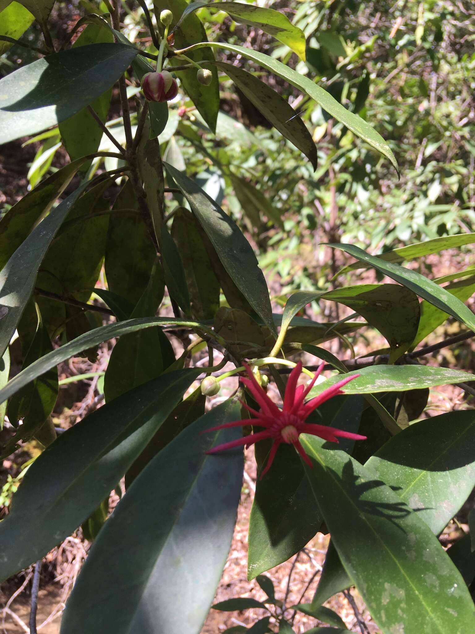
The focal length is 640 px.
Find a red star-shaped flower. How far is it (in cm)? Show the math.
Location: (286, 416)
Edge pixels: (206, 430), (358, 375)
Size in pixels = sqrt((358 - 206)^2 + (430 - 375)^2) = 162 px
Physical size ≈ 5.3 cm
Distance = focal length * physical size / size in pixels = 640 * 5.3 / 162 = 20.9 cm
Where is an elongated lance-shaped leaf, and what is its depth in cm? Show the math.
Location: (313, 93)
Edge pixels: (210, 42), (398, 169)
Size in pixels = sqrt((398 - 210)^2 + (169 - 42)^2) = 227 px
Physical size ≈ 9.0 cm
Distance = focal length * physical size / size in pixels = 640 * 9.0 / 227 = 25.4 cm
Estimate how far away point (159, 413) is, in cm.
23.2
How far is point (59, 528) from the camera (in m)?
0.204
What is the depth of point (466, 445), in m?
0.251
